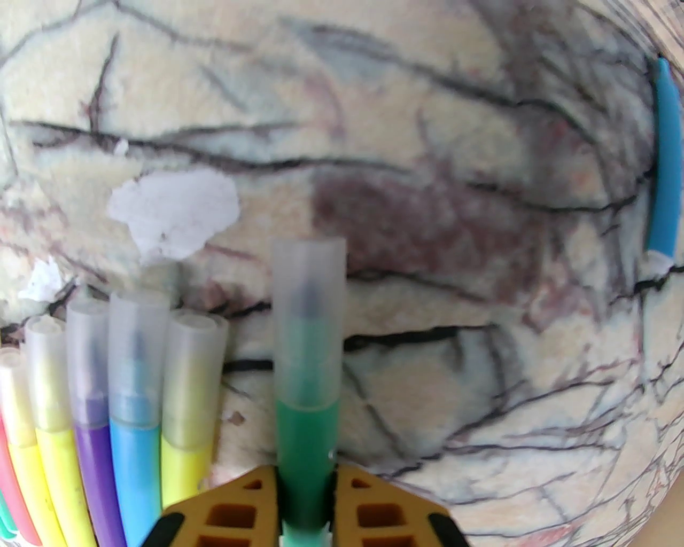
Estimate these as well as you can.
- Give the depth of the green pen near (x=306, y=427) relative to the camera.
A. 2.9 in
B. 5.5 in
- A
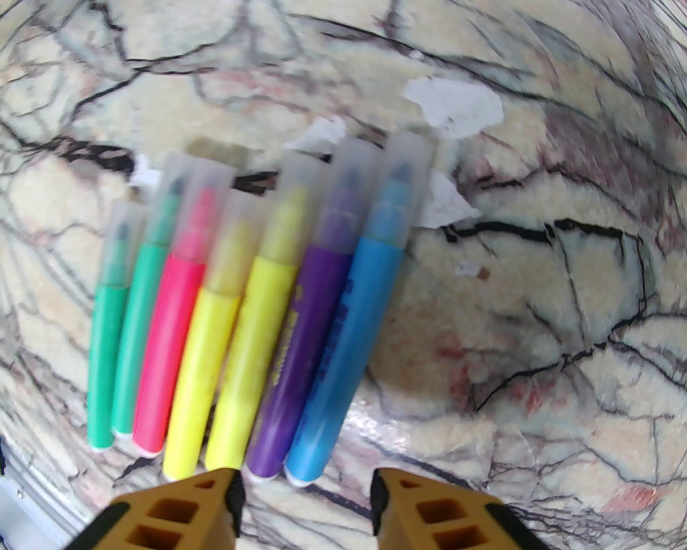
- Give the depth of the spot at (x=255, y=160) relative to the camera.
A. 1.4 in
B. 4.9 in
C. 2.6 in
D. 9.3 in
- B
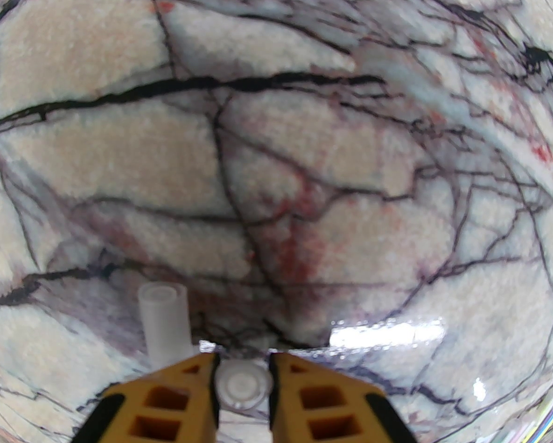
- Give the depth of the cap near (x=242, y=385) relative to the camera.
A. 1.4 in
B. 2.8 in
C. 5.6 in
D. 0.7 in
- B
